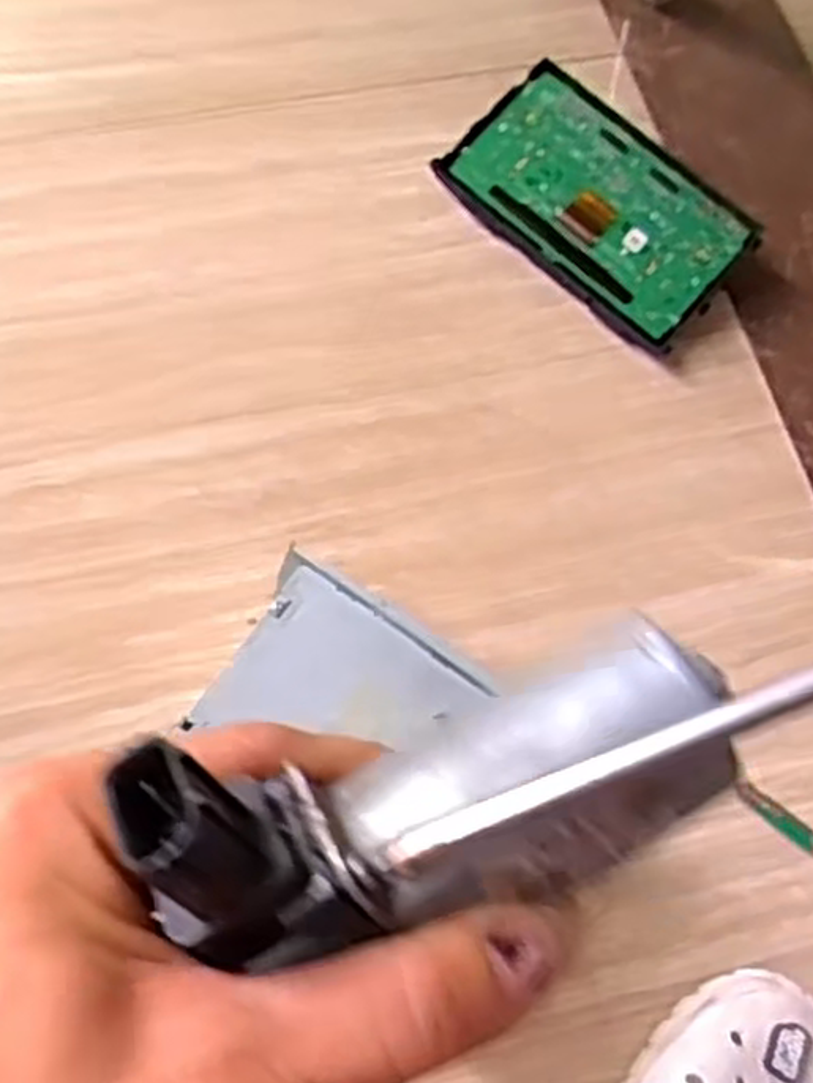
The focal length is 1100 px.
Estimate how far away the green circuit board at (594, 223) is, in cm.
73.4
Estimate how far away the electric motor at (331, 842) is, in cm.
17.8
